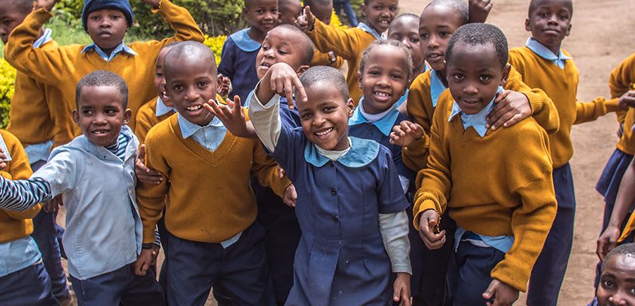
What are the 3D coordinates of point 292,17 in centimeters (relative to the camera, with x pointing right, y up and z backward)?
(-18, 97, -478)

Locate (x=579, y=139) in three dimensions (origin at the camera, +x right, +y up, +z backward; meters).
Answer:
(2.65, 0.14, -6.79)

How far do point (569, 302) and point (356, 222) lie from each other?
2.09 m

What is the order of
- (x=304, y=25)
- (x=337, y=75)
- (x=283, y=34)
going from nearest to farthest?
(x=337, y=75)
(x=283, y=34)
(x=304, y=25)

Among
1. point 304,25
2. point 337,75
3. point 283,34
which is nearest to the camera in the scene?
point 337,75

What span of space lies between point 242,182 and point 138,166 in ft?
1.54

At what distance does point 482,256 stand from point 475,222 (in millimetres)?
143

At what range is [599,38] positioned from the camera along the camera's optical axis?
10.7 meters

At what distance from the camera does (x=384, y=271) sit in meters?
2.68

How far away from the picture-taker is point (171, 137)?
2884 millimetres

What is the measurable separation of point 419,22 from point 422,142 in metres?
1.03

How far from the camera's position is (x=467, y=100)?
2598 mm

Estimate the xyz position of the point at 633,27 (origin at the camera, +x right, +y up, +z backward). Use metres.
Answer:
(5.36, 2.14, -11.40)

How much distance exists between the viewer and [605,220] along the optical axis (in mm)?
3594

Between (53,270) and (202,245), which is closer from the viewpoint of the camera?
(202,245)

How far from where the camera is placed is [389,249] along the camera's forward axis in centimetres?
269

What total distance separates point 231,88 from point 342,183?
1.93m

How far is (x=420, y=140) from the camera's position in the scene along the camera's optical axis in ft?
9.49

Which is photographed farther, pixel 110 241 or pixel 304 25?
pixel 304 25

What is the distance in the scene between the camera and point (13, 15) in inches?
146

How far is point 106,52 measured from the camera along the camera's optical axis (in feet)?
12.0

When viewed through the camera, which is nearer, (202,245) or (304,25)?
(202,245)

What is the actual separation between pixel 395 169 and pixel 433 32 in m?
0.89
